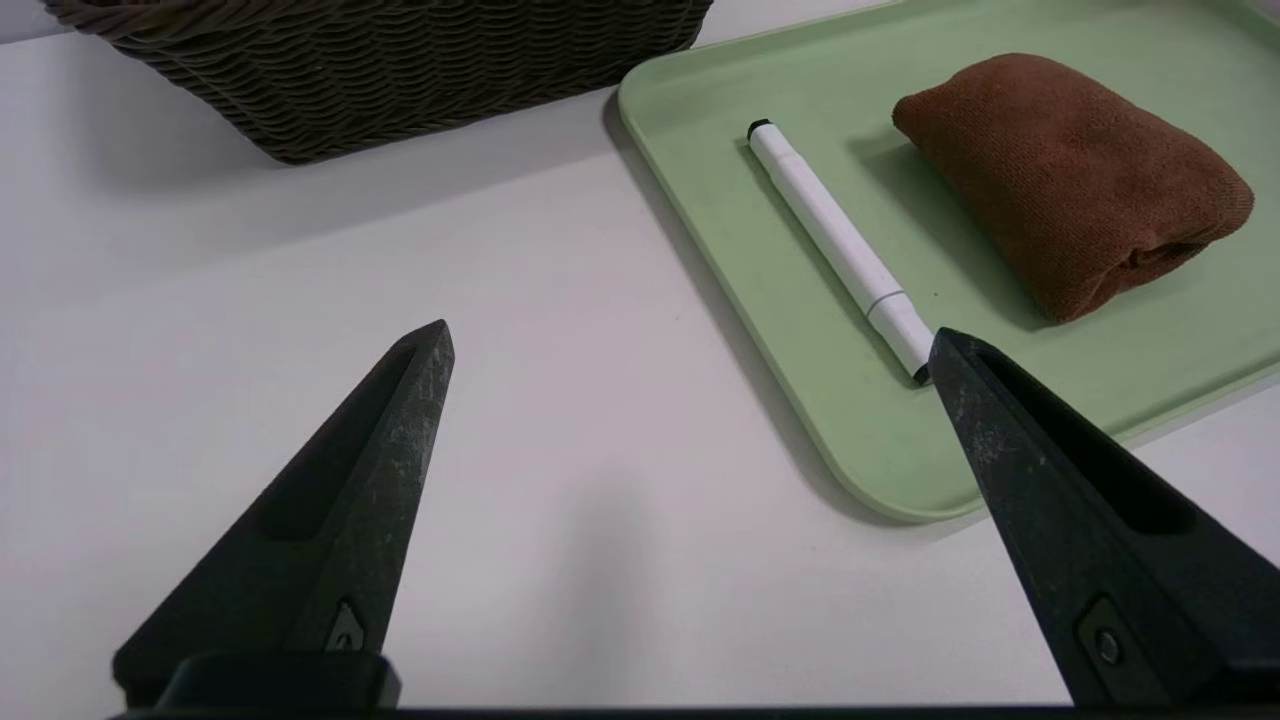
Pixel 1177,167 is 5.7 cm above the work surface.
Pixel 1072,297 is 2.4 cm above the work surface.
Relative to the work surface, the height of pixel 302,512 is 14.6 cm.
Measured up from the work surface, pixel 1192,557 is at 15.2 cm.
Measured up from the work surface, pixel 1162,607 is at 15.2 cm.
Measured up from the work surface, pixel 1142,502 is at 14.6 cm.
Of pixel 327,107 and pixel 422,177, pixel 422,177 is lower.
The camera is 22.2 cm above the work surface.
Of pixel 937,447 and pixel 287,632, pixel 937,447 is lower.
